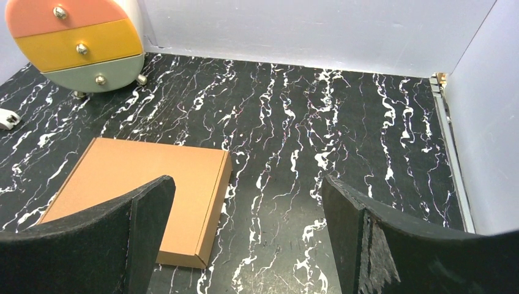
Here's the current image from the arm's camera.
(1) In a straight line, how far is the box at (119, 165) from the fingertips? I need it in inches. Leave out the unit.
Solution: 15.2
